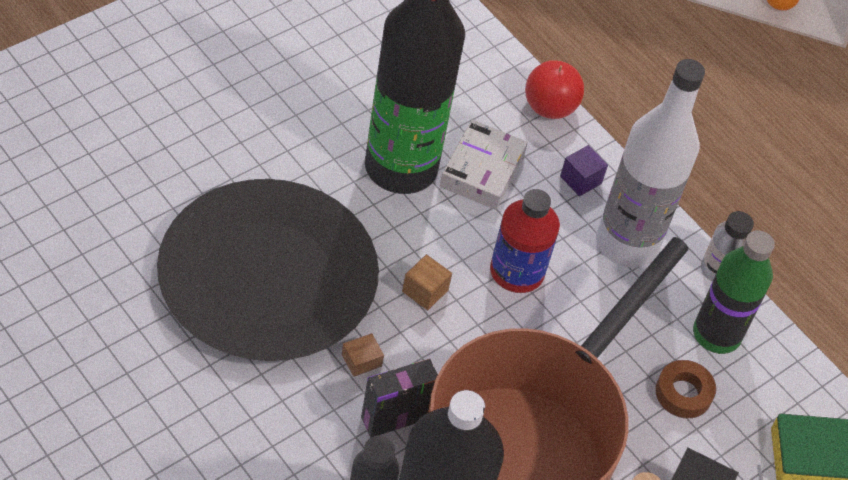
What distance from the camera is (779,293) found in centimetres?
274.0

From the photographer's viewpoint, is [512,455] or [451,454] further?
[512,455]

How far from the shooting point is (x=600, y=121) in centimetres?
290.8

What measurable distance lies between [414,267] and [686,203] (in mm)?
1039

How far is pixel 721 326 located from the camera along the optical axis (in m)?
1.88

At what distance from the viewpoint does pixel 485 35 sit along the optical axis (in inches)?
84.92

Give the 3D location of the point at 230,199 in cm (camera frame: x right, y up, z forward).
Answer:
(-21.9, 4.6, 194.4)

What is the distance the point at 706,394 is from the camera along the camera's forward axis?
1.86 meters

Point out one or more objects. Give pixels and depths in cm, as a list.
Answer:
- block (427, 282): 188.1 cm
- bottle (726, 241): 192.0 cm

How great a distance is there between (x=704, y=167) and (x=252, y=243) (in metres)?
1.17

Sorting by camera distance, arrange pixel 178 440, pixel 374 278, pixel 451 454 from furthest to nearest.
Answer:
pixel 374 278
pixel 178 440
pixel 451 454

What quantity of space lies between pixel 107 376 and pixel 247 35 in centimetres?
51.1

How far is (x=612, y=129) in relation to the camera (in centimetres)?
290.1

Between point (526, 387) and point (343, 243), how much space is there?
267mm

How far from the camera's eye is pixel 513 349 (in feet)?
5.88

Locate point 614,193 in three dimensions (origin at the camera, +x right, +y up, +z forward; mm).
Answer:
(212, 52, 1908)

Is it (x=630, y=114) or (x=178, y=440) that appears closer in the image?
(x=178, y=440)

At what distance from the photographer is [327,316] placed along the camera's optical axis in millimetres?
1874
